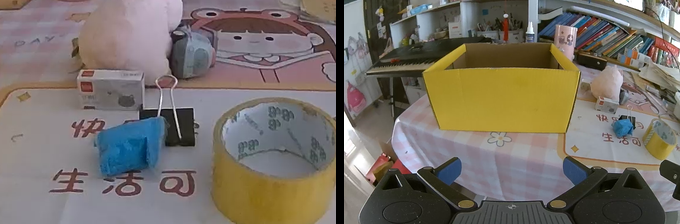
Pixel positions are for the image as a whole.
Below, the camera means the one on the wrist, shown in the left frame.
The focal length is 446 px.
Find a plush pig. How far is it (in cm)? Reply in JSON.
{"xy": [131, 30], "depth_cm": 36.2}
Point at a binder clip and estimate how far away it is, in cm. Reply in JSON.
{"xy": [178, 122], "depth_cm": 32.8}
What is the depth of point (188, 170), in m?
0.307
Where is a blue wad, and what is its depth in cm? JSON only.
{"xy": [131, 146], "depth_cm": 29.3}
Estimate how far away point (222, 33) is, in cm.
50.8
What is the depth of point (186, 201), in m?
0.282
